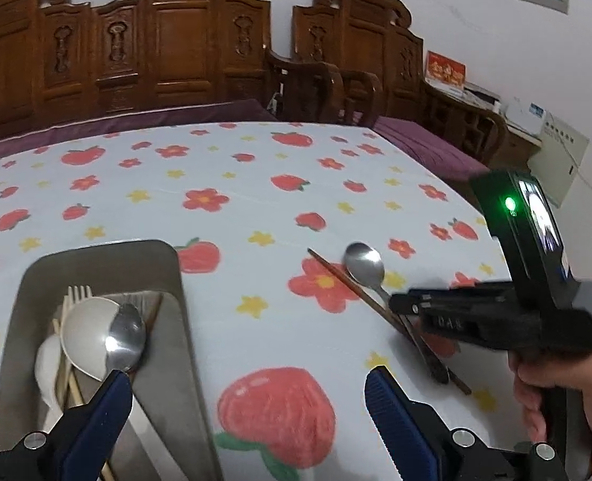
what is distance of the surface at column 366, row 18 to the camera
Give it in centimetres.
123.8
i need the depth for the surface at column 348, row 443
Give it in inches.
7.2
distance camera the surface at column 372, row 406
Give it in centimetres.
10.5
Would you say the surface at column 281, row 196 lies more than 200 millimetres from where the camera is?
yes
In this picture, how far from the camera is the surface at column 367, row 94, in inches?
33.1
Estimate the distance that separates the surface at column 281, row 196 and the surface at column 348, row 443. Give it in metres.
0.307
